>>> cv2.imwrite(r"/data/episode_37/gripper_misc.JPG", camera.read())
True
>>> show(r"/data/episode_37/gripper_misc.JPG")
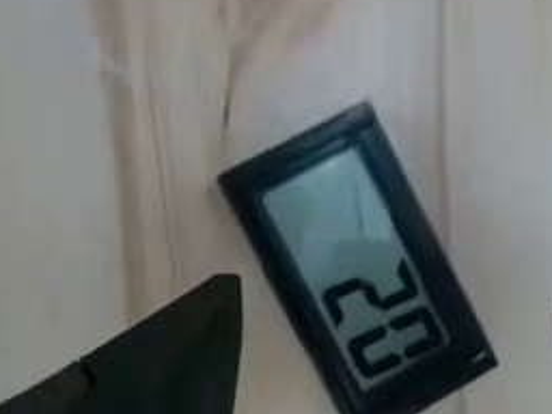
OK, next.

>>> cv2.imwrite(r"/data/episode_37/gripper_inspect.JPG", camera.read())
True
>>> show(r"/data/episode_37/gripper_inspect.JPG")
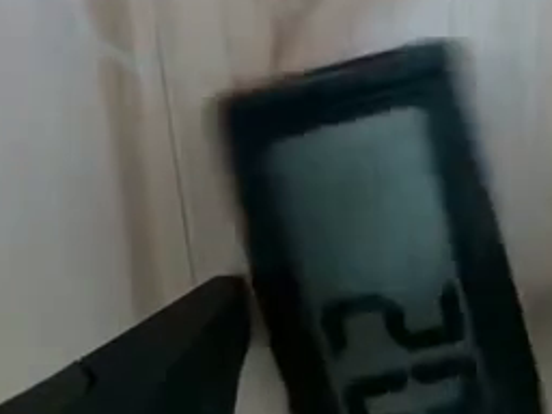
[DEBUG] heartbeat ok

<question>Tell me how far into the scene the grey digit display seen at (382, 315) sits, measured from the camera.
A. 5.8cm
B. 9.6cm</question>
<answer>B</answer>
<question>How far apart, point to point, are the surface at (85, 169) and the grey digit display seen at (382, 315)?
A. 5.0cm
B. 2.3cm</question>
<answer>A</answer>
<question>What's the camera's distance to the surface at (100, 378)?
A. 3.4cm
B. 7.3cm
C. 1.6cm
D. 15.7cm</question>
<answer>B</answer>
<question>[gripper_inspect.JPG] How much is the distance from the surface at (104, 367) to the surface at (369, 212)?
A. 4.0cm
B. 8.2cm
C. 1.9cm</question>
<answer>A</answer>
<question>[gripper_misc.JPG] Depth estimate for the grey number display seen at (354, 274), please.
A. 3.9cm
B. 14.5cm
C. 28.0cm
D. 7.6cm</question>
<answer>B</answer>
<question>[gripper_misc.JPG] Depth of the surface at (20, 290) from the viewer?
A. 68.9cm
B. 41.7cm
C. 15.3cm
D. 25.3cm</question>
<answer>C</answer>
